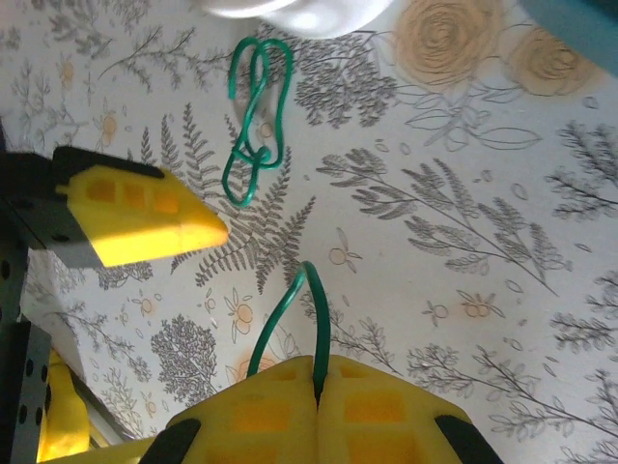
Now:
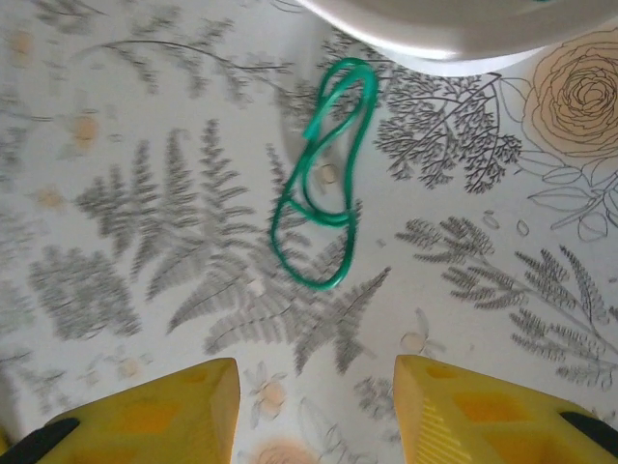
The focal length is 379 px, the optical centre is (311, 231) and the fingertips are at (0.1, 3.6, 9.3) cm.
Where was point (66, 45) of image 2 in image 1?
[94, 68]
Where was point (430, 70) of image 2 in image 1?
[319, 33]
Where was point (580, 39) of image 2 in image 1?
out of view
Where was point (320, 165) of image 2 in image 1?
[260, 124]
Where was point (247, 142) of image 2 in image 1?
[211, 116]
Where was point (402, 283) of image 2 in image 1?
[325, 208]
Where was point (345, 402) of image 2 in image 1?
[294, 313]
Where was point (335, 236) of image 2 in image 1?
[275, 177]
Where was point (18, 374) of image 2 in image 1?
[77, 322]
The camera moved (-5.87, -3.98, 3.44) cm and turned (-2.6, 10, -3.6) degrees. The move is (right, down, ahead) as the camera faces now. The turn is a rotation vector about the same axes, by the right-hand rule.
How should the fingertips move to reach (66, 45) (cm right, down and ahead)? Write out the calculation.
Match in image 1: (94, 68)
Lens distortion: small
With the camera's turn undone = (94, 68) rotated by (2.6, -10, 3.6) degrees = (2, 7)
Parallax in x = 2 − 66 = -64 px
Pixels from centre = 2 − 311 = -309 px
Depth = (focal length × move right − pixels from centre × move ahead) / parallax = (379 × (-5.87) − (-309) × 3.44) / (-64) = (-2224.73 − (-1062.96)) / (-64) = -1161.77 / (-64) = 18.2 cm
Right of the camera ≈ -12.0 cm
Down from the camera ≈ -9.0 cm
Offset = (right, down, depth) − fingertips = (-12.0, -9.0, 18.2) − (0.1, 3.6, 9.3) = (-12.1, -12.6, 8.9) cm
Between the fingers? no
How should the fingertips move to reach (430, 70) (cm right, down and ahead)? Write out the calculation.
Match in image 1: (319, 33)
Lens distortion: small
With the camera's turn undone = (319, 33) rotated by (2.6, -10, 3.6) degrees = (265, 7)
Parallax in x = 265 − 430 = -165 px
Pixels from centre = 265 − 311 = -46 px
Depth = (focal length × move right − pixels from centre × move ahead) / parallax = (379 × (-5.87) − (-46) × 3.44) / (-165) = (-2224.73 − (-158.24)) / (-165) = -2066.49 / (-165) = 12.5 cm
Right of the camera = (x − centre x) × depth / focal length = (430 − 311) × 12.5 / 379 = 3.9 cm
Down from the camera = (y − centre y) × depth / focal length = (70 − 231) × 12.5 / 379 = -5.3 cm
Offset = (right, down, depth) − fingertips = (3.9, -5.3, 12.5) − (0.1, 3.6, 9.3) = (3.8, -8.9, 3.2) cm
Between the fingers? no
